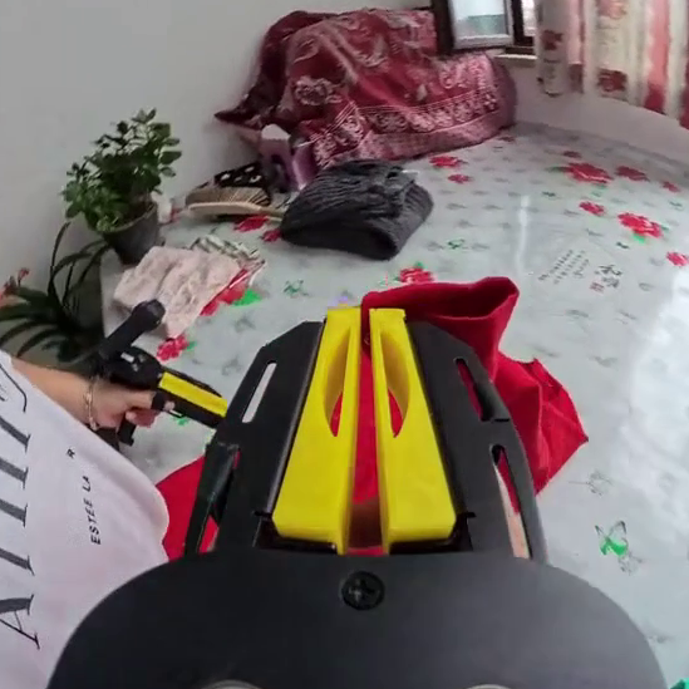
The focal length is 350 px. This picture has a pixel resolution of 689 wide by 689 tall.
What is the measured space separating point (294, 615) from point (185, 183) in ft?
5.010

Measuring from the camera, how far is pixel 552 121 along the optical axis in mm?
1254

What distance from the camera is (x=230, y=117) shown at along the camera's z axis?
46.03 inches

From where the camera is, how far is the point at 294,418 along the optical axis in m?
0.081

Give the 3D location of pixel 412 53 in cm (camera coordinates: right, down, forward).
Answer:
(25.9, -111.6, 106.0)

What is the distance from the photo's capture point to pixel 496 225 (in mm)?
812

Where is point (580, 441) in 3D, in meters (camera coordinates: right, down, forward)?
(0.317, 0.135, 0.406)

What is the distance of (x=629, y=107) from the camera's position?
93.2cm

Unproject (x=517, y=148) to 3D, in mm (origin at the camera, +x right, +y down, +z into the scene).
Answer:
(700, -780, 1182)

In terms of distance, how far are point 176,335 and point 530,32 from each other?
6.606 feet

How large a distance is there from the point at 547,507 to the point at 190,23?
1723 mm

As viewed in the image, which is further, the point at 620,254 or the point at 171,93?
the point at 171,93

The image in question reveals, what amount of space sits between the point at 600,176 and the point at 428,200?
2.287 ft

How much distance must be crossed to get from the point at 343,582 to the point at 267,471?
30mm

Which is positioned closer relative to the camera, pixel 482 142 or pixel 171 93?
pixel 171 93

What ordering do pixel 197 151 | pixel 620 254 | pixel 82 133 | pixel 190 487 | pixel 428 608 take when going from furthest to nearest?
1. pixel 197 151
2. pixel 82 133
3. pixel 620 254
4. pixel 190 487
5. pixel 428 608

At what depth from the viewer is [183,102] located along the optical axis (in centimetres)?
108.0

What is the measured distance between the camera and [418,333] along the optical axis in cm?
10.2

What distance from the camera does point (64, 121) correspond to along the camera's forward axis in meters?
0.870

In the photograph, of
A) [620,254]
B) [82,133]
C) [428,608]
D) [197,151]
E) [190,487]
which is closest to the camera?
[428,608]

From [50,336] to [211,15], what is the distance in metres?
1.417

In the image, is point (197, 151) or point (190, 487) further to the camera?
point (197, 151)

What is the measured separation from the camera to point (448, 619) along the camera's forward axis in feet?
0.138
